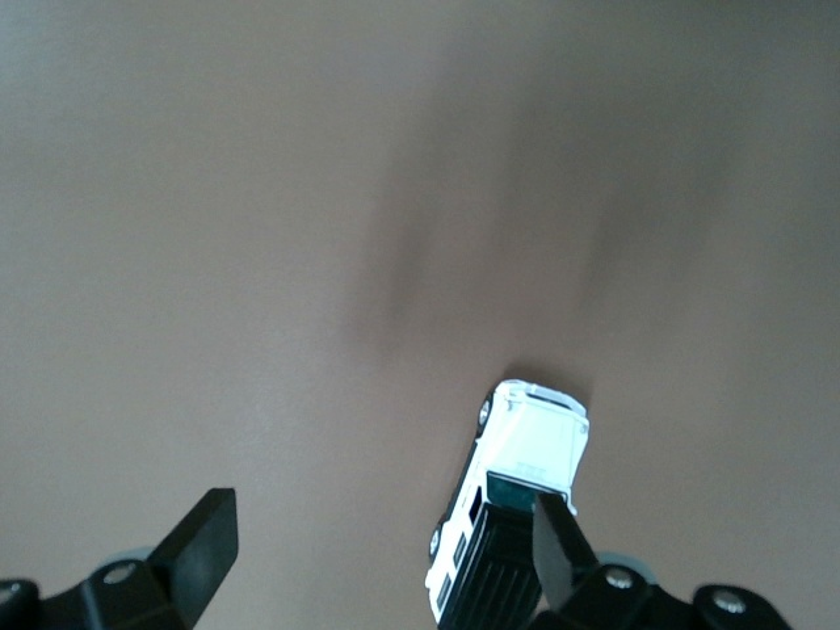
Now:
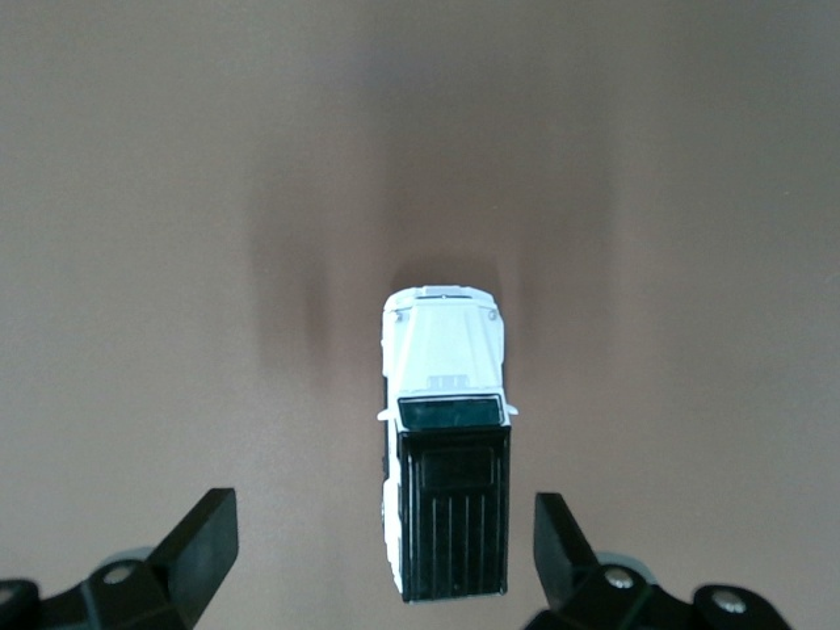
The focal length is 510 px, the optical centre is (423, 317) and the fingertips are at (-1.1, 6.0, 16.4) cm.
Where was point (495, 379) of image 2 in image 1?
[567, 481]
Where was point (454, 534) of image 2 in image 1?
[497, 594]
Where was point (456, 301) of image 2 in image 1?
[557, 408]
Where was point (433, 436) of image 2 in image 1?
[508, 514]
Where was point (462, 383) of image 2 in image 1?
[540, 476]
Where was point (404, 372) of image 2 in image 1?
[500, 451]
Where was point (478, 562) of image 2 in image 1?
[506, 620]
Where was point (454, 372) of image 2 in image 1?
[538, 465]
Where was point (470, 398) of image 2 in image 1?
[543, 490]
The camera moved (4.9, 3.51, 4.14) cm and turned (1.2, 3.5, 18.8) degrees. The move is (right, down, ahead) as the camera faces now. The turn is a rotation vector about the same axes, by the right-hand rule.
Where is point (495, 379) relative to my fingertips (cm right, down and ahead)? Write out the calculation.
In image 1: (567, 481)
Lens distortion: small
Without the rotation = (567, 481) rotated by (-1.2, -3.5, -18.8) degrees = (581, 440)
Parallax in x = 581 - 495 = 86 px
Pixels from centre = 581 - 423 = 158 px
Depth = (focal length * move right - pixels from centre * move ahead) / parallax = (510 * 4.9 - 158 * 4.14) / 86 = (2499 - 654.12) / 86 = 1844.88 / 86 = 21.5 cm
Right of the camera = (x - centre x) * depth / focal length = (495 - 423) * 21.5 / 510 = 3.0 cm
Down from the camera = (y - centre y) * depth / focal length = (379 - 317) * 21.5 / 510 = 2.6 cm
Offset = (right, down, depth) - fingertips = (3.0, 2.6, 21.5) - (-1.1, 6.0, 16.4) = (4.1, -3.4, 5.1) cm
Between the fingers? no
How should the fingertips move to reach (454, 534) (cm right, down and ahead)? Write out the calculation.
In image 1: (497, 594)
Lens distortion: small
Without the rotation = (497, 594) rotated by (-1.2, -3.5, -18.8) degrees = (553, 571)
Parallax in x = 553 - 454 = 99 px
Pixels from centre = 553 - 423 = 130 px
Depth = (focal length * move right - pixels from centre * move ahead) / parallax = (510 * 4.9 - 130 * 4.14) / 99 = (2499 - 538.2) / 99 = 1960.8 / 99 = 19.8 cm
Right of the camera = (x - centre x) * depth / focal length = (454 - 423) * 19.8 / 510 = 1.2 cm
Down from the camera = (y - centre y) * depth / focal length = (534 - 317) * 19.8 / 510 = 8.4 cm
Offset = (right, down, depth) - fingertips = (1.2, 8.4, 19.8) - (-1.1, 6.0, 16.4) = (2.3, 2.4, 3.4) cm
Between the fingers? no
